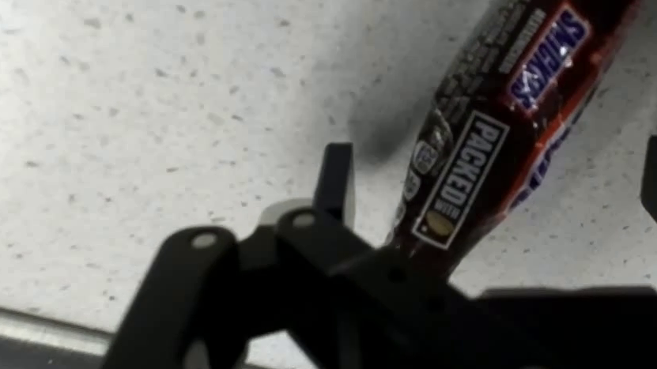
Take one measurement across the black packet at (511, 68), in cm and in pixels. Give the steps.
Physical size ≈ 3.1 cm
Opposite edges: (469, 44), (583, 110)
Size in pixels = √((583 − 469)² + (110 − 44)²) = 132 px
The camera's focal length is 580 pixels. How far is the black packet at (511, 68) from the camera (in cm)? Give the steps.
Depth = focal length × physical size / size in pixels = 580 × 3.1 / 132 = 13.6 cm
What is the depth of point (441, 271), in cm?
14.6
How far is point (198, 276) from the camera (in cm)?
10.0
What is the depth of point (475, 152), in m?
0.136
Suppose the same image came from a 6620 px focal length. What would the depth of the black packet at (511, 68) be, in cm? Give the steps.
Depth = focal length × physical size / size in pixels = 6620 × 3.1 / 132 = 155.5 cm
